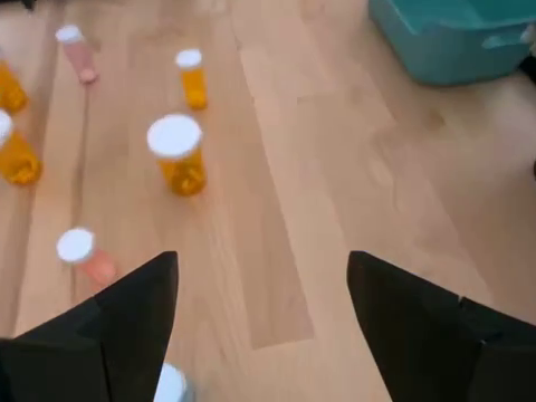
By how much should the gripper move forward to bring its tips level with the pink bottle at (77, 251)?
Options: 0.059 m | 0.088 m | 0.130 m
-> 0.130 m
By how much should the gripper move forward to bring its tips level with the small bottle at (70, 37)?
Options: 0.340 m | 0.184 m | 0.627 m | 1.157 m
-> 0.340 m
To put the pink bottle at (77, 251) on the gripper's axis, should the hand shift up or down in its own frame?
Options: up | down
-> down
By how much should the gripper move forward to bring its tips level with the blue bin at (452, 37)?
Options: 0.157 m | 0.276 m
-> 0.276 m
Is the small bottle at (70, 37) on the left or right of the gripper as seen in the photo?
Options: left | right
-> left
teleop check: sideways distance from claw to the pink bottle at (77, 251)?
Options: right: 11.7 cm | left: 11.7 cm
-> left: 11.7 cm
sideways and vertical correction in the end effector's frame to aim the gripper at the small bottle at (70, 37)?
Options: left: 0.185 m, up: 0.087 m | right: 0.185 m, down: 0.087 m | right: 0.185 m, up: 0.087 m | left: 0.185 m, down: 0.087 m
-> left: 0.185 m, up: 0.087 m
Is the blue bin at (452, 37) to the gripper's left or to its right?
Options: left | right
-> right
